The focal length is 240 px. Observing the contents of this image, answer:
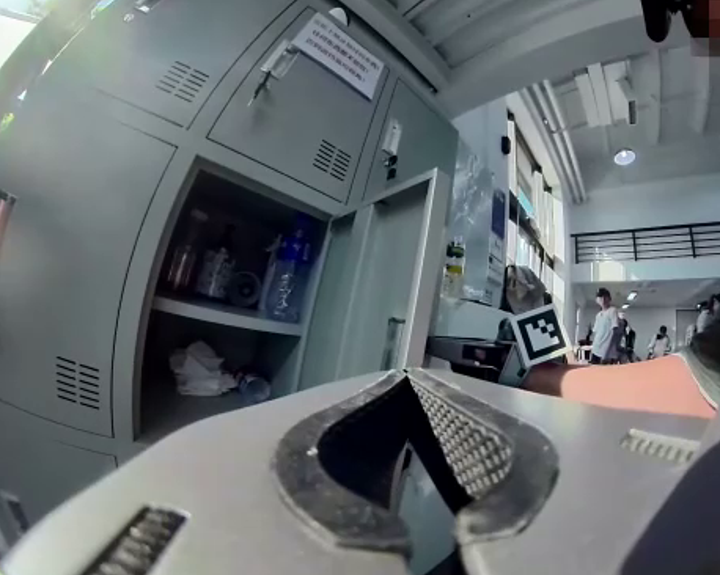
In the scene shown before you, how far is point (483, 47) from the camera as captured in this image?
93.3cm

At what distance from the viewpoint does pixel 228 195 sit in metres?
0.40

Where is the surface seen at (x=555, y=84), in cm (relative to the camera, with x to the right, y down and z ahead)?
(350.2, -375.0, 249.0)

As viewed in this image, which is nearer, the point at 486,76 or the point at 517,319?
the point at 517,319

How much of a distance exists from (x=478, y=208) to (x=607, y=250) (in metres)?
6.27

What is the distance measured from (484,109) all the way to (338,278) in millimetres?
2515

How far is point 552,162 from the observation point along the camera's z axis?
11.837ft

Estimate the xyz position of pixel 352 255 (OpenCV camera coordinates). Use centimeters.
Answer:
(-1.0, -4.4, 32.4)

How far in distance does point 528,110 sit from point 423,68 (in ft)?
10.89

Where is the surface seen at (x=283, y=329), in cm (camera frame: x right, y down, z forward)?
(-14.1, 7.8, 44.0)

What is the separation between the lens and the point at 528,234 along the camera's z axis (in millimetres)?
3194

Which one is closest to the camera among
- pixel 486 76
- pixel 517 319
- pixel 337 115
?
pixel 517 319

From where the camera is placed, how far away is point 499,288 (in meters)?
1.81

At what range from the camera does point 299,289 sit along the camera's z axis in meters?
0.47

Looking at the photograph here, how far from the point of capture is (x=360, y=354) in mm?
275

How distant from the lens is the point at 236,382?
21.43 inches

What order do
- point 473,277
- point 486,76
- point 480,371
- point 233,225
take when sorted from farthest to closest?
point 486,76
point 473,277
point 233,225
point 480,371

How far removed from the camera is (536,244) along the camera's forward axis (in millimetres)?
3398

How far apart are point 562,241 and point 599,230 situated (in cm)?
135.5

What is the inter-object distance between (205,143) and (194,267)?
28.9 cm

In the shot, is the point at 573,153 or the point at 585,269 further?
the point at 585,269

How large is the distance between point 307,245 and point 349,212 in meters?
0.14

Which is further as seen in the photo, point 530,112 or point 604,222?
point 604,222
